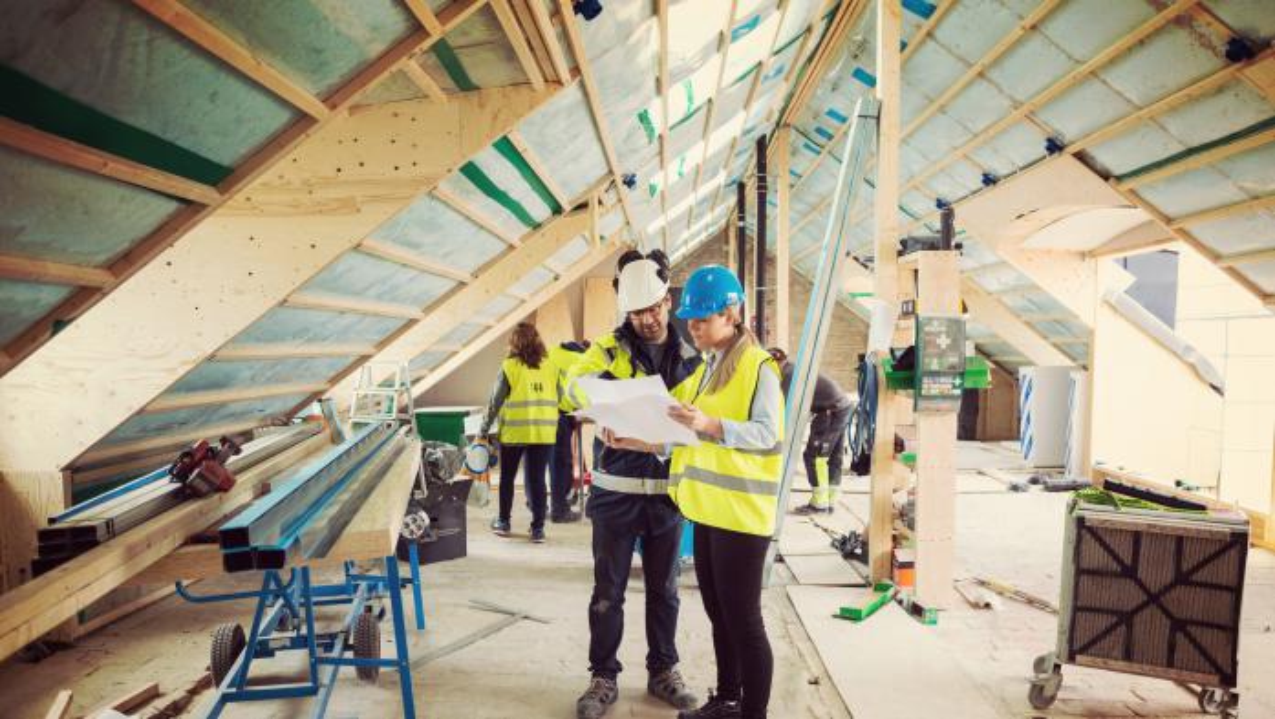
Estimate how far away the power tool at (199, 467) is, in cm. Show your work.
Opposite edges: (168, 476), (234, 476)
True size across the line of sight ≈ 22.4 cm
Apparent size = 234 - 168 = 66 px
Focal length ≈ 680 px
Distance = focal length * true size / apparent size = 680 * 22.4 / 66 = 230.8 cm
